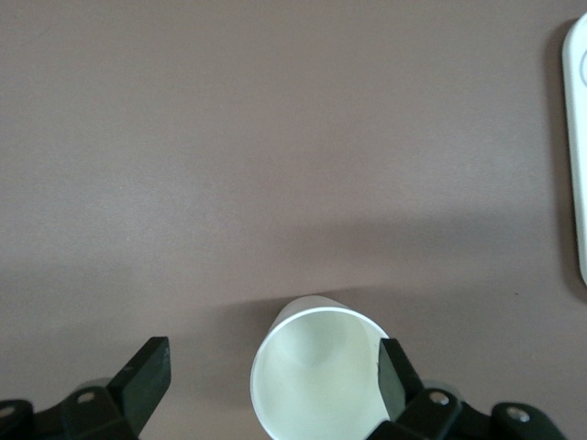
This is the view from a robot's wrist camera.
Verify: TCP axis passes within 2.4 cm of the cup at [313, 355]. No
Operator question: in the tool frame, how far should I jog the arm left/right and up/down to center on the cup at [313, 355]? Right by 2.2 cm / down by 4.1 cm
